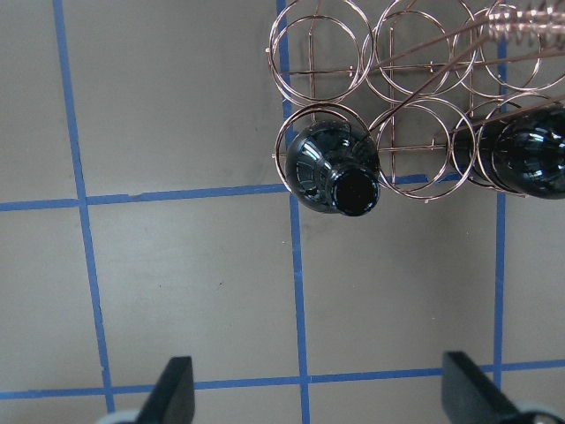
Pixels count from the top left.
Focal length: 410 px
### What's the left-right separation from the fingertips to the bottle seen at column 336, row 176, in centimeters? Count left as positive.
-1.6

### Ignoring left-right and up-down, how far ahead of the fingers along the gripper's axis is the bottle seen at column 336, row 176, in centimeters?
6.4

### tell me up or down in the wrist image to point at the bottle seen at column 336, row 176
up

